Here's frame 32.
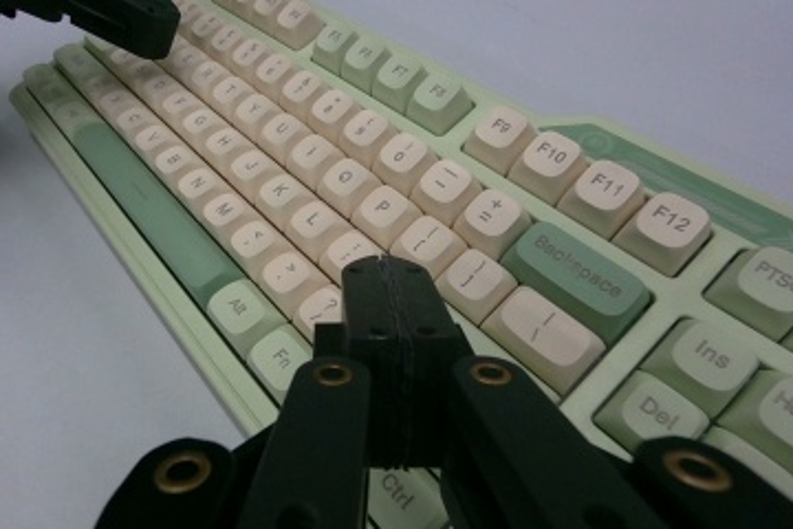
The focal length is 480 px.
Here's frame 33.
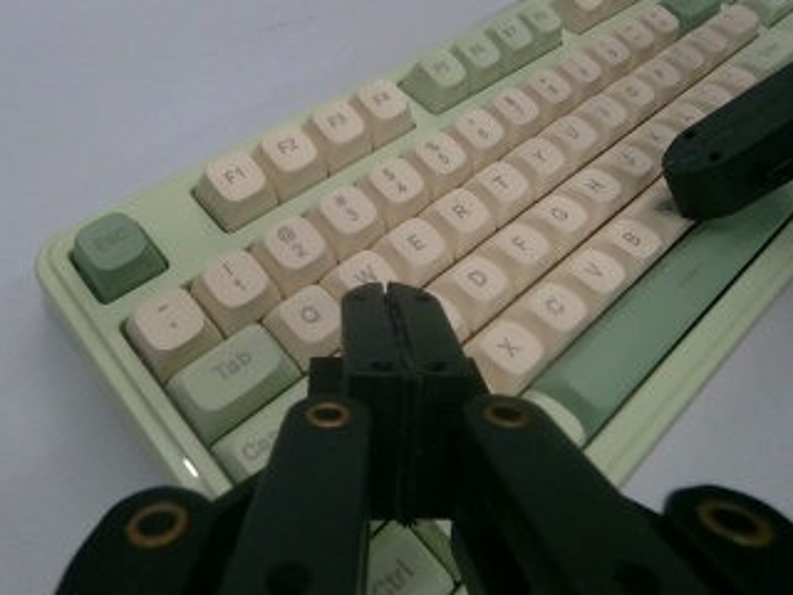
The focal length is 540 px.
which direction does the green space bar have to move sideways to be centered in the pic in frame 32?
right
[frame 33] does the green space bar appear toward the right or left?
right
